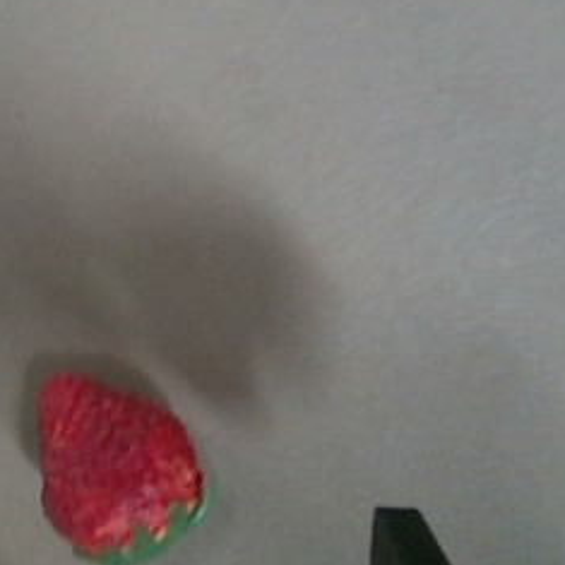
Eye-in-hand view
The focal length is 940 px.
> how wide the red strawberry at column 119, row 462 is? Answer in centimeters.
2.9 cm.
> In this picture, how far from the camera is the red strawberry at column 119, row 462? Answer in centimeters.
17.3 cm.
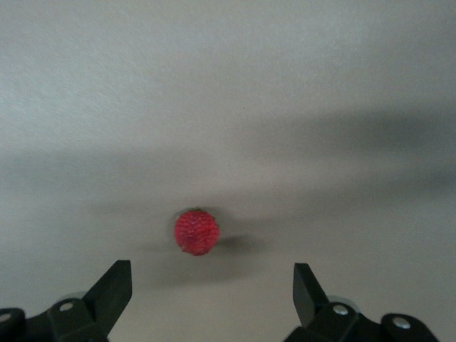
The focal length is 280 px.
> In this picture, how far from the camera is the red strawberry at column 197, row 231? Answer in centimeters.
18.2 cm.
